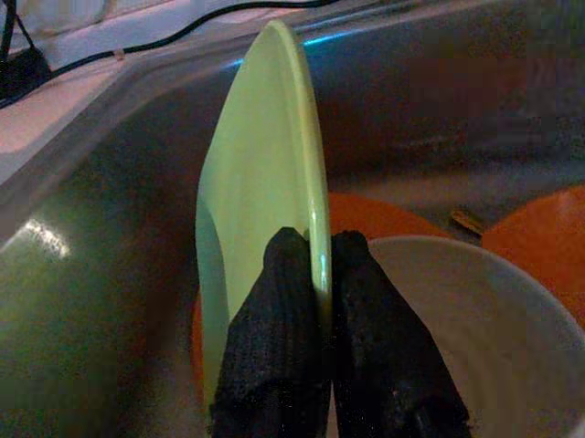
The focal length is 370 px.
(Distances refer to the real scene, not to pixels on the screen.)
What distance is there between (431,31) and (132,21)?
29.8 cm

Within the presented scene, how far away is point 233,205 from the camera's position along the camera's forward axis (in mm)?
189

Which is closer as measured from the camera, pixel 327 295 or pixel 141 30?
pixel 327 295

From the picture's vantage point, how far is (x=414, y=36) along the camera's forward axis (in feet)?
0.932

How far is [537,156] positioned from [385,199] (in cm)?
13.8

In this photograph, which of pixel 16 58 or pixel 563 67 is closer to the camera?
pixel 563 67

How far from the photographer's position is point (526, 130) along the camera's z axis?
319 millimetres

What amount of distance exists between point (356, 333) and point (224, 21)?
0.378 metres

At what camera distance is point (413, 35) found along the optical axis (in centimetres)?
28.4

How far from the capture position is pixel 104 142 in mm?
266

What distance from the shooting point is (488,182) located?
0.342 m

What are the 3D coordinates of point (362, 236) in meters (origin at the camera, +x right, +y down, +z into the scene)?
(0.016, 0.005, 0.085)

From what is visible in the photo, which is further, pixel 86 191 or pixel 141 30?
pixel 141 30

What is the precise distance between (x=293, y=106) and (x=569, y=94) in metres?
0.310

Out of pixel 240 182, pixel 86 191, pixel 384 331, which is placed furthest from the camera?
pixel 86 191

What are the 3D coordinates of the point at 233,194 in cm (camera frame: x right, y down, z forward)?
(-3.0, -1.1, 19.0)

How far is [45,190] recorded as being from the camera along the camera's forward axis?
222 millimetres

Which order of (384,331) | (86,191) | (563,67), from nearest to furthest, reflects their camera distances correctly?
(384,331) < (86,191) < (563,67)

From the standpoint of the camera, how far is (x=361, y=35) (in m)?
0.288

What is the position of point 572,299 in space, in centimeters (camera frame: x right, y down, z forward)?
(18.1, 5.4, 23.5)

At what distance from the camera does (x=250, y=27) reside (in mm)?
339

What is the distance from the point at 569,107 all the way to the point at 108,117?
37.0 centimetres

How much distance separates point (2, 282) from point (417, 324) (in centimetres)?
20.8
